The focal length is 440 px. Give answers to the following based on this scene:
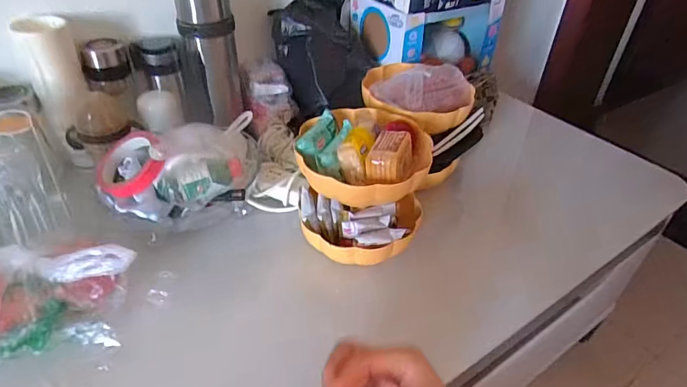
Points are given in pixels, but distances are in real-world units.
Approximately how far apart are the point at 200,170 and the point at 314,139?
15.3cm

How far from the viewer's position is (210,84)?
0.792m

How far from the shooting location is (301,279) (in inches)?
26.96

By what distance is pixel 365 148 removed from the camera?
0.557m

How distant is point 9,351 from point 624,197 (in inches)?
40.58

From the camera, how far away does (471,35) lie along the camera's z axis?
3.309ft

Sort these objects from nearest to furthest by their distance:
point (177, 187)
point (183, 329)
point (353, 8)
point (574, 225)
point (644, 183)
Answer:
point (177, 187) < point (183, 329) < point (644, 183) < point (353, 8) < point (574, 225)

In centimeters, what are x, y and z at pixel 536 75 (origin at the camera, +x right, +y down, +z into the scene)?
(64.8, -39.7, 146.6)

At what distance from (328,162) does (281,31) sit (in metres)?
0.388

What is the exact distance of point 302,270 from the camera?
0.686 metres

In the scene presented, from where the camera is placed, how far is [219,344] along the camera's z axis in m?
0.653

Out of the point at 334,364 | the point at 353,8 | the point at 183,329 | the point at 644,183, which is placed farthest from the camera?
the point at 353,8

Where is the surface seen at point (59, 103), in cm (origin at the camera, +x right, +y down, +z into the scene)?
(-45.2, -14.3, 69.7)

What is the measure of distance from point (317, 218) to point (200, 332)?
0.247 meters

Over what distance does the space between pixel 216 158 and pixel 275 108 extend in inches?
11.31

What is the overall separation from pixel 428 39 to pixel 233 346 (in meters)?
0.765

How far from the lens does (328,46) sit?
2.703ft

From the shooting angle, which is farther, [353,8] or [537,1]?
[537,1]

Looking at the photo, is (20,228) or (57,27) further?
(57,27)

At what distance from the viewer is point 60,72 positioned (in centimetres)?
67.8

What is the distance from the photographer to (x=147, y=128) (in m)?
0.745

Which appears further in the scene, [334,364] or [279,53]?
[279,53]

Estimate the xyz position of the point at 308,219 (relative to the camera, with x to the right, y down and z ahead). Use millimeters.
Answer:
(-50, 36, 615)
